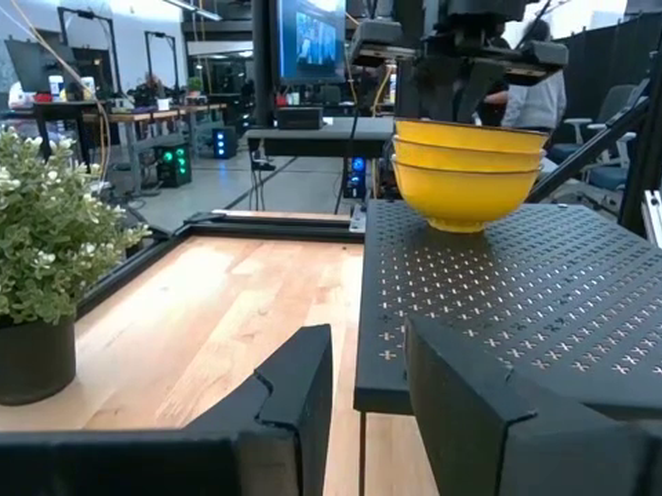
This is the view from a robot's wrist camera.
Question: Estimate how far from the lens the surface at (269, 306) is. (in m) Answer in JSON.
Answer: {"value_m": 0.555}

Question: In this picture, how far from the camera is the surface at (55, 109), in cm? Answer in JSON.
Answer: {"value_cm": 313.7}

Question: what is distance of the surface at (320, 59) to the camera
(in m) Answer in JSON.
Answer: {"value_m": 1.339}

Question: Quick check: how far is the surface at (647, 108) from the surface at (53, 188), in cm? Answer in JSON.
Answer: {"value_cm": 76.6}

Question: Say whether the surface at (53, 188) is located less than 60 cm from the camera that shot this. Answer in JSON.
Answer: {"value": true}

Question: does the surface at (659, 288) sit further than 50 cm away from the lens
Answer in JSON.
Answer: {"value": false}

